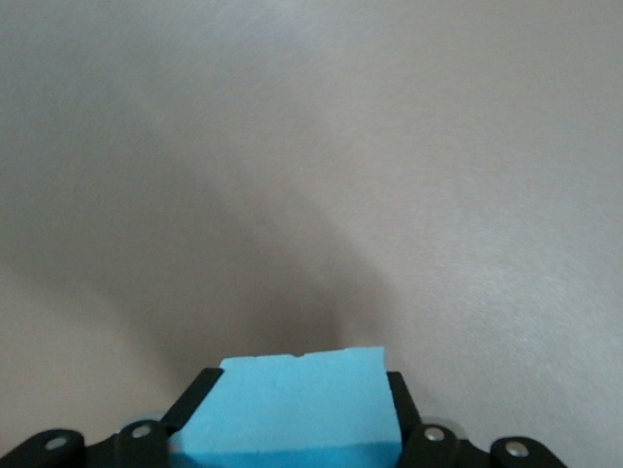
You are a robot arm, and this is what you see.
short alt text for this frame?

Light blue block between black gripper parts, plain grey surface

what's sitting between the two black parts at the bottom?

A light blue, block-like piece

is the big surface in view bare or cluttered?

Bare

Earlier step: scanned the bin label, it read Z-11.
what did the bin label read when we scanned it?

The bin label read Z-11.

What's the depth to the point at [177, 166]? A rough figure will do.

It's about 181 millimetres away.

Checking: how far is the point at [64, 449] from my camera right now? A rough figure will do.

The camera is 104 millimetres from the point at [64, 449].

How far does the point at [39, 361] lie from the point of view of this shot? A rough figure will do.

It's 200 millimetres away.

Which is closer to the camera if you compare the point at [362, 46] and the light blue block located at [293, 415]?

It looks like the light blue block located at [293, 415] is nearer.

